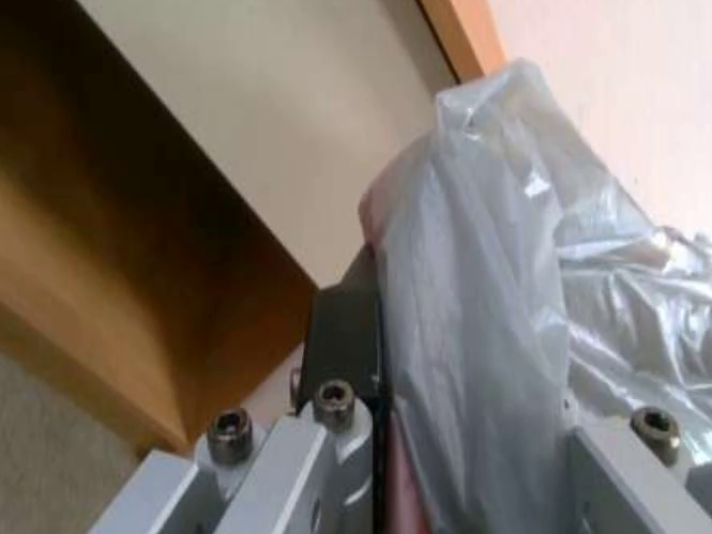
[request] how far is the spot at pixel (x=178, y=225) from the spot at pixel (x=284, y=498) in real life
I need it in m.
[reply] Roughly 0.556 m
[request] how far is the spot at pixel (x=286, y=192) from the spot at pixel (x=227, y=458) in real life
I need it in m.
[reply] Roughly 0.260 m
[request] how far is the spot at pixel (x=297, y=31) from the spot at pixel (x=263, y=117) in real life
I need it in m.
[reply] Roughly 0.047 m
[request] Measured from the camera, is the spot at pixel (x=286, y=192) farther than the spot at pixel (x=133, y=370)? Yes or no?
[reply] No
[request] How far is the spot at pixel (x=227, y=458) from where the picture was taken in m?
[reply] Roughly 0.092 m
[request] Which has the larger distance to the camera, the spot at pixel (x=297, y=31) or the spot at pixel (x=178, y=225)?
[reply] The spot at pixel (x=178, y=225)
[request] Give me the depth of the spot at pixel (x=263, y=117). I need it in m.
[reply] Roughly 0.313 m
